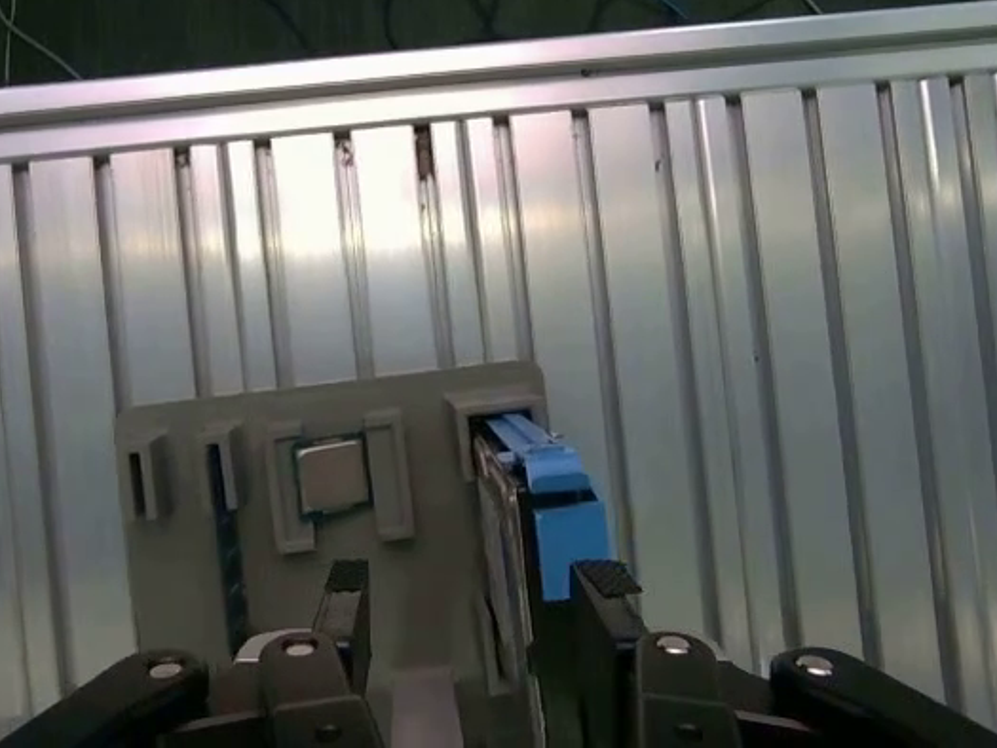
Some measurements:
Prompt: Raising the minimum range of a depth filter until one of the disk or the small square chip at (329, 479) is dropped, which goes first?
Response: The disk.

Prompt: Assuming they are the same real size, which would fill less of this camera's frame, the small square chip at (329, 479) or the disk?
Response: The small square chip.

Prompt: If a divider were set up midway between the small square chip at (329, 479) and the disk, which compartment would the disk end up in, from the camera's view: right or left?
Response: Right.

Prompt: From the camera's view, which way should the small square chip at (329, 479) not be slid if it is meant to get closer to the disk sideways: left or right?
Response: Left.

